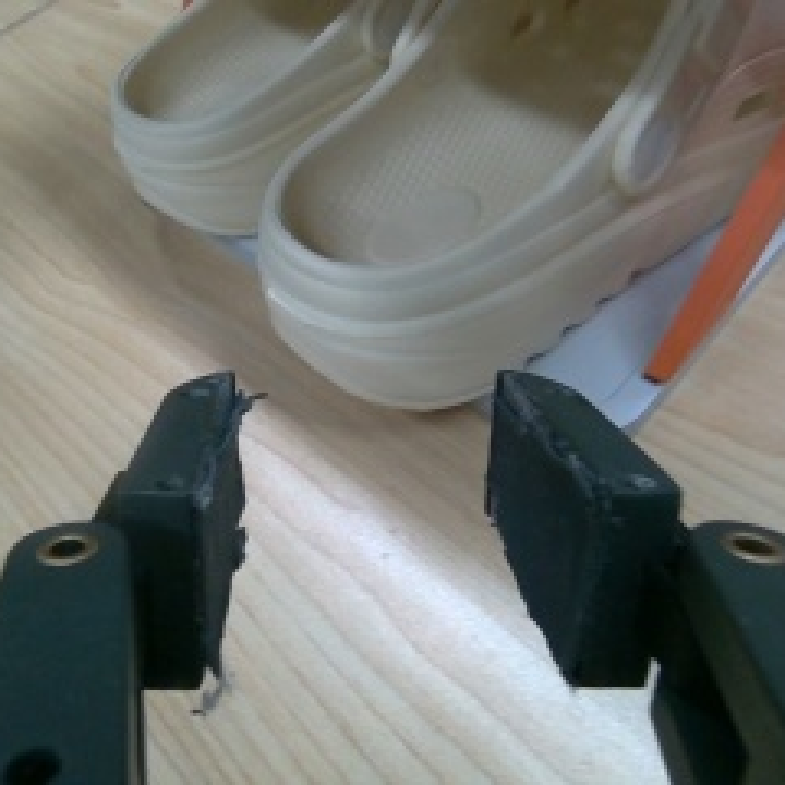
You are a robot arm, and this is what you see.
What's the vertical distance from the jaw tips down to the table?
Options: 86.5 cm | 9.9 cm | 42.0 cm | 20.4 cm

9.9 cm

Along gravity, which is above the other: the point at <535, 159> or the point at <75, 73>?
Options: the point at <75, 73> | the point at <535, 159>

the point at <535, 159>

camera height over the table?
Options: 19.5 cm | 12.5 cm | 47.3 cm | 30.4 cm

19.5 cm

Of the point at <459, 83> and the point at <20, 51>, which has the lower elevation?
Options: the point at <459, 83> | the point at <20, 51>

the point at <20, 51>

